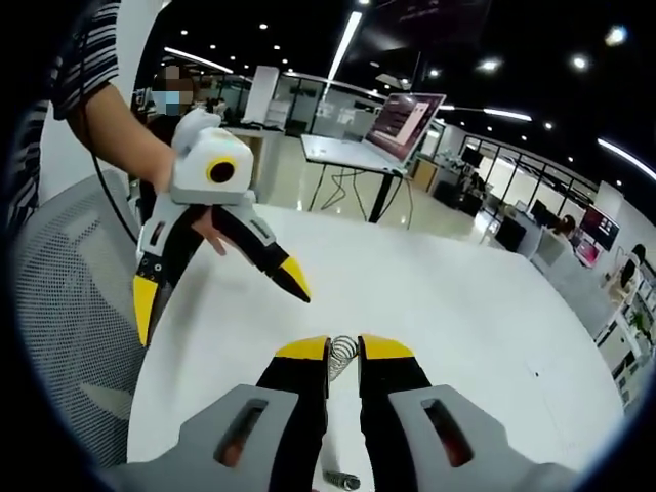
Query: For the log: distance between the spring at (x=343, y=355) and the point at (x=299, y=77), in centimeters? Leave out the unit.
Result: 638.0
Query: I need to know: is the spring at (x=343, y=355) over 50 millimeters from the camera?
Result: Yes.
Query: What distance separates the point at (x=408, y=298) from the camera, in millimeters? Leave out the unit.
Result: 348
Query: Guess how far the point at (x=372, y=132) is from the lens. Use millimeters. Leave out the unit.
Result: 736
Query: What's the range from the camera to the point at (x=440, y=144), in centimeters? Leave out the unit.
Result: 530.5
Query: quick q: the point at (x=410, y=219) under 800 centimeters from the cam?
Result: Yes.
